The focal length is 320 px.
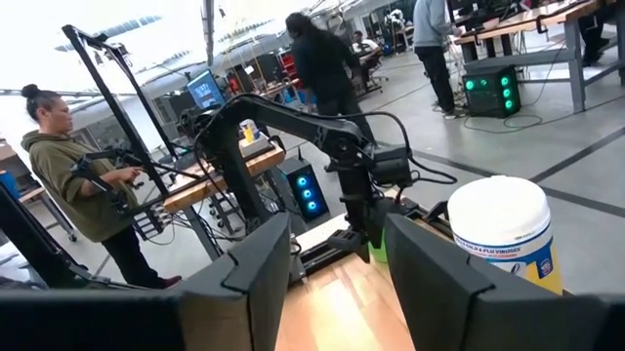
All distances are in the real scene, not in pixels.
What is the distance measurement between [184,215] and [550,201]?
2327 mm

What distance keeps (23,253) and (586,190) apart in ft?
8.353

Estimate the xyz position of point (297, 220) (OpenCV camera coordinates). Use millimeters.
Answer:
(-110, 365, 2530)

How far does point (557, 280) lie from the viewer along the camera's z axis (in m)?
0.377

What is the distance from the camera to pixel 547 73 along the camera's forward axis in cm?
307.3

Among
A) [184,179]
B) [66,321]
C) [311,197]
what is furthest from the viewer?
[311,197]

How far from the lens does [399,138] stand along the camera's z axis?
3841mm

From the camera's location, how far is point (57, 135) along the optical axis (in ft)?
5.899

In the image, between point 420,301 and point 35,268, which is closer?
point 420,301

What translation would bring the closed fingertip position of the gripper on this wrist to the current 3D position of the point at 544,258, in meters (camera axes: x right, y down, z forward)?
(0.255, 0.077, 0.249)

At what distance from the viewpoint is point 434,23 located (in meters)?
3.399

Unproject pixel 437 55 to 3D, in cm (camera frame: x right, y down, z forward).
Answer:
(142.0, -135.3, 357.0)

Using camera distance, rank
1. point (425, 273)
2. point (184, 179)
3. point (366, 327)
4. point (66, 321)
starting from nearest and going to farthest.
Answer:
point (66, 321)
point (425, 273)
point (366, 327)
point (184, 179)

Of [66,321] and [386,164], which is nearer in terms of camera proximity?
[66,321]

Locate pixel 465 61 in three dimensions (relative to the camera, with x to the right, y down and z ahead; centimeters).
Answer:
(179.2, -131.5, 367.4)

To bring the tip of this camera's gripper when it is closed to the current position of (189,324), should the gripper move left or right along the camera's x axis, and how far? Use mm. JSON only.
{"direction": "left", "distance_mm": 25}

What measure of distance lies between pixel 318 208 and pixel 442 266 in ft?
8.845

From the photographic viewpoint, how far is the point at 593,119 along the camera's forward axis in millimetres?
2592

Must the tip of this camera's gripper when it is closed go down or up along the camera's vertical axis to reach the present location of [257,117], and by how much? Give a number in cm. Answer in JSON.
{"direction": "up", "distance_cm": 12.4}

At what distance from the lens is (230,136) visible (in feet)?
2.020

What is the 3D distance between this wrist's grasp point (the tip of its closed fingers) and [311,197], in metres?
2.615

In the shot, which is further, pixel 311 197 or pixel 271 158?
pixel 311 197

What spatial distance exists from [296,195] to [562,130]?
2.290m

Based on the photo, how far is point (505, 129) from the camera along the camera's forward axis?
305.7 cm

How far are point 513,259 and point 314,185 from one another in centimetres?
237.0

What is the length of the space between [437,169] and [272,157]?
1636mm

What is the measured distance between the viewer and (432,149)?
329.2 centimetres
